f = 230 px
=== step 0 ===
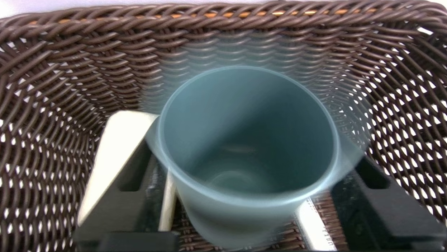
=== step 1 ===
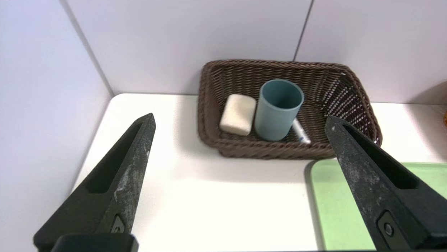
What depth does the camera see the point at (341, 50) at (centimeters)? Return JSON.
{"answer_cm": 44.5}
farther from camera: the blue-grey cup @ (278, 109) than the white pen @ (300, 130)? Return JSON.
{"answer": false}
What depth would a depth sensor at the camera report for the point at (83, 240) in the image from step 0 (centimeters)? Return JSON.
{"answer_cm": 6.0}
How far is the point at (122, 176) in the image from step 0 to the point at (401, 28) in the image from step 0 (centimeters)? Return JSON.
{"answer_cm": 21.4}
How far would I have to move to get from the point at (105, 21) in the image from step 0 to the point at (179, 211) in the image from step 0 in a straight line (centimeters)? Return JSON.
{"answer_cm": 15.0}
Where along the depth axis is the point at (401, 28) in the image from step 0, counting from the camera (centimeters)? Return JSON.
{"answer_cm": 17.3}
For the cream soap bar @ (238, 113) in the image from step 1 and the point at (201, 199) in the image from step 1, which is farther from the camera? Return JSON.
{"answer": "cream soap bar @ (238, 113) in the image from step 1"}
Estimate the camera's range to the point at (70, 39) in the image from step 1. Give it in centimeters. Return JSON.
{"answer_cm": 39.1}
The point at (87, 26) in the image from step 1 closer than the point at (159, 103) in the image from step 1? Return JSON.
{"answer": true}
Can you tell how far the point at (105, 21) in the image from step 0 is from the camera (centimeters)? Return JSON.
{"answer_cm": 14.3}
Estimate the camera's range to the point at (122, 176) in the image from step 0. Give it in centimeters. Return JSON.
{"answer_cm": 8.2}
